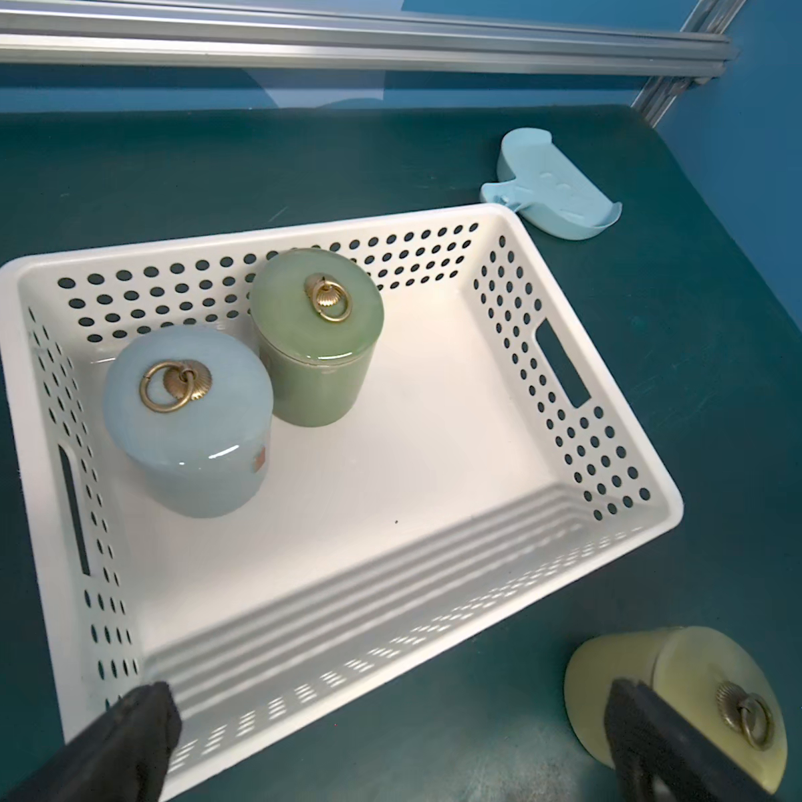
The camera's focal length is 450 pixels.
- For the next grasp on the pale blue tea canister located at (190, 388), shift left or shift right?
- left
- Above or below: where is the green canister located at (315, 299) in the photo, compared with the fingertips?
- above
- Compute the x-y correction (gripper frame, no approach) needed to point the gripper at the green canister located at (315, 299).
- left by 1.7 inches / up by 1.5 inches
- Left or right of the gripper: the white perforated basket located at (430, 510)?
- right
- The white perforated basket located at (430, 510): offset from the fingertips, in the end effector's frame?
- right by 1.0 inches / down by 4.1 inches / forward by 7.9 inches
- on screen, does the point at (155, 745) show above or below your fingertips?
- below
